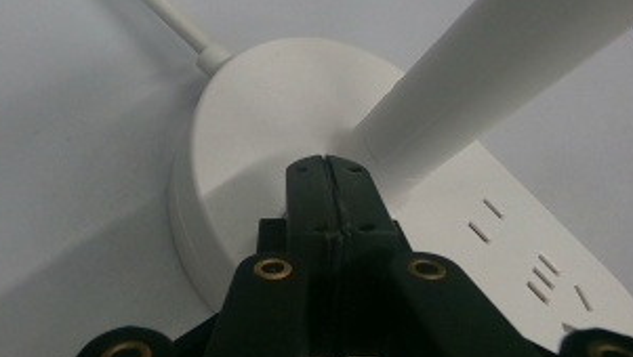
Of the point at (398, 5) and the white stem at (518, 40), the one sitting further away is the point at (398, 5).
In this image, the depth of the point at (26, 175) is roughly 0.12 m.
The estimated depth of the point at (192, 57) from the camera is 0.16 m.
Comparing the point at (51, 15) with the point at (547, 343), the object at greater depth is the point at (51, 15).
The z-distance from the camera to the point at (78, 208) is 0.12 m.
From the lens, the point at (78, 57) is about 0.14 m away.
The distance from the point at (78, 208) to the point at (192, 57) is 0.07 m.
